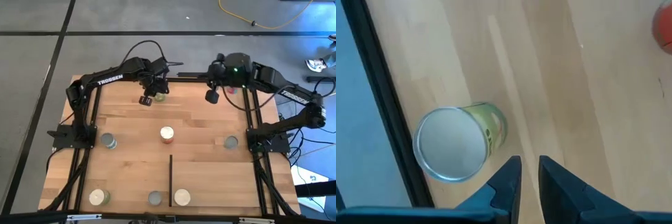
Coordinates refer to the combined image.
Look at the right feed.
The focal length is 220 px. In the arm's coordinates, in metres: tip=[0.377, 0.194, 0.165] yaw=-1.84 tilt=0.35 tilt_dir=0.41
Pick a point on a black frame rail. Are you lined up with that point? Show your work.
Black frame rail: at (390, 117)
Where the gripper would land: (548, 131)
Gap right in the picture: about -0.204 m
Gap up in the picture: about 0.017 m
Picture right, in the arm's axes = (cos(yaw), sin(yaw)) = (cos(-1.84), sin(-1.84)) = (-0.266, -0.964)
Picture up, in the arm's axes = (-sin(yaw), cos(yaw)) = (0.964, -0.266)
Move = gap right * picture right + gap up * picture up = -0.204 * (-0.266, -0.964) + 0.017 * (0.964, -0.266) = (0.071, 0.192) m
Target = tip + move = (0.377, 0.194) + (0.071, 0.192) = (0.448, 0.386) m
Distance to move = sqrt(0.071^2 + 0.192^2) = 0.205 m
Lined up (within 0.02 m)? 0.205 >= 0.02, so no
